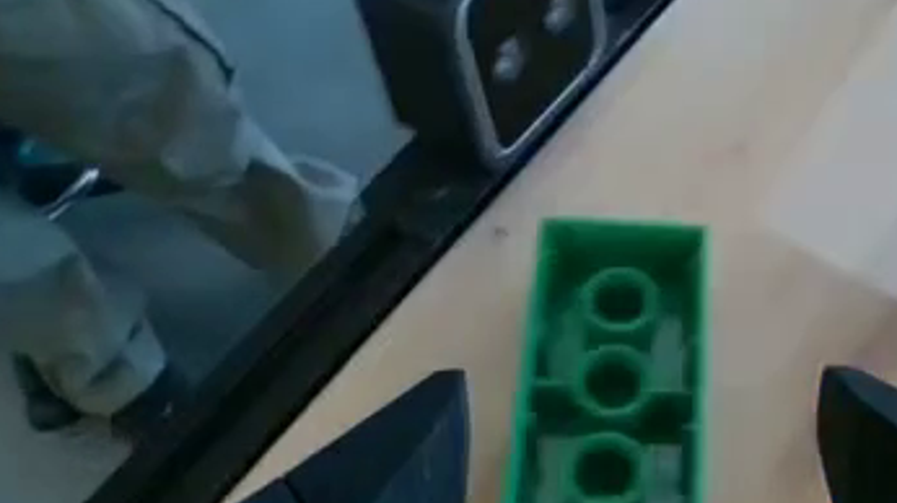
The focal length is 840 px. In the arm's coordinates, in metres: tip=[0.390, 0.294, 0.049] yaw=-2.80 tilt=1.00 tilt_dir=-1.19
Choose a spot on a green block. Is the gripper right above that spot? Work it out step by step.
Green block: pixel (605, 473)
Spot straight below the gripper: (648, 498)
Offset right in the picture ≈ -0.007 m
Offset up in the picture ≈ 0.006 m
Picture right, in the arm's axes = (cos(yaw), sin(yaw)) = (cos(-2.80), sin(-2.80)) = (-0.942, -0.335)
Picture up, in the arm's axes = (-sin(yaw), cos(yaw)) = (0.335, -0.942)
Move = offset right × picture right + offset up × picture up = -0.007 × (-0.942, -0.335) + 0.006 × (0.335, -0.942) = (0.009, -0.003) m
New position = tip + move = (0.390, 0.294) + (0.009, -0.003) = (0.399, 0.291) m
Distance to move = √(0.009² + (-0.003)²) = 0.009 m
Lined up (within 0.02 m)? 0.009 < 0.02, so yes
